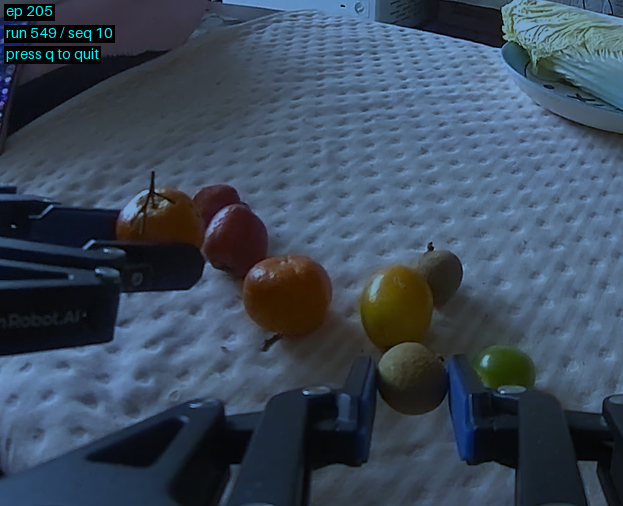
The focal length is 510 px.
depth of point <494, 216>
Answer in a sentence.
From the viewpoint of this photo, point <494, 216> is 0.293 m away.
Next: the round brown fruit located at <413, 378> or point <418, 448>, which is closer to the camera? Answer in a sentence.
In this photo, of the round brown fruit located at <413, 378> and point <418, 448>, the one closer to the camera is the round brown fruit located at <413, 378>.
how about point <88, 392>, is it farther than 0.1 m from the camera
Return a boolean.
True
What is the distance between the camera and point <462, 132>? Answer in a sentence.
Relative to the camera, point <462, 132> sits at a depth of 0.375 m.
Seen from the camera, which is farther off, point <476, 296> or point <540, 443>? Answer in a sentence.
Between point <476, 296> and point <540, 443>, the greater distance from the camera belongs to point <476, 296>.
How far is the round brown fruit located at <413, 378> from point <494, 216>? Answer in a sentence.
The actual distance between the round brown fruit located at <413, 378> and point <494, 216> is close to 0.189 m.
